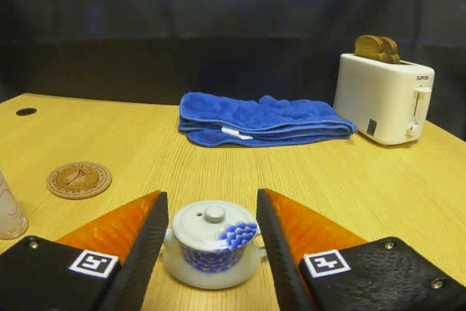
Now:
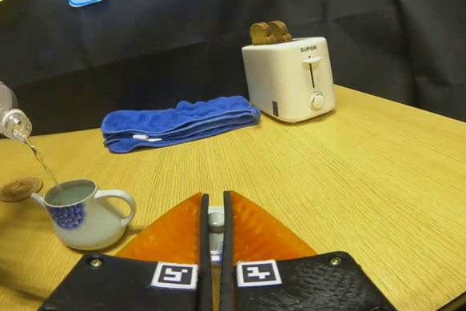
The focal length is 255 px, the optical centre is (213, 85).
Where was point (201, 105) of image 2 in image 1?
[287, 105]
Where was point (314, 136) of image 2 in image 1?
[406, 163]
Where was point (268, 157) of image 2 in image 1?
[374, 180]
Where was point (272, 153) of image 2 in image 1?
[374, 174]
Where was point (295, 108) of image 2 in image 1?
[393, 132]
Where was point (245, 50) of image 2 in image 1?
[346, 59]
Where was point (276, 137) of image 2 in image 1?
[372, 157]
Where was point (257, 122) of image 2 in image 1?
[349, 137]
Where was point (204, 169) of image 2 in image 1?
[313, 183]
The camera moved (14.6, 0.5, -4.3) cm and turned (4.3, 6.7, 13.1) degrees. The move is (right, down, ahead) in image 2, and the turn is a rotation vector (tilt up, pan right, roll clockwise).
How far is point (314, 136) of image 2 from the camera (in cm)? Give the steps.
Same point in image 1: (406, 163)
Lens distortion: too large to triangulate
Estimated depth: about 38.8 cm
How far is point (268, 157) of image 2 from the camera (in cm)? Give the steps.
Same point in image 1: (374, 180)
Lens distortion: too large to triangulate
Estimated depth: about 34.6 cm
